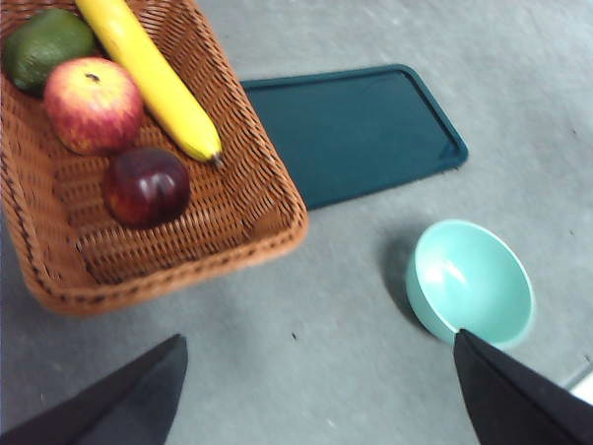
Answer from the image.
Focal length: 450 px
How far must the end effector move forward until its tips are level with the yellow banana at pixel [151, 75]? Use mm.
302 millimeters.
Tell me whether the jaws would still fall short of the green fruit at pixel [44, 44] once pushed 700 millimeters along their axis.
No.
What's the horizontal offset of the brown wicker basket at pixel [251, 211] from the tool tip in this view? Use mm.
Left 63 millimeters.
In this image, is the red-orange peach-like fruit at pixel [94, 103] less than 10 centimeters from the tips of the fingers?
No.
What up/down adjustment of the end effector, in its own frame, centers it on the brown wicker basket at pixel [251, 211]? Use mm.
Down 45 millimeters.
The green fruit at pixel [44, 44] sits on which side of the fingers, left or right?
Left.
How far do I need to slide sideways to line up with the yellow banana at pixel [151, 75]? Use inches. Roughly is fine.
Left 6 inches.
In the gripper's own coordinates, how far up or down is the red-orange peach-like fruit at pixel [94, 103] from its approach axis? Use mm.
Up 47 millimeters.
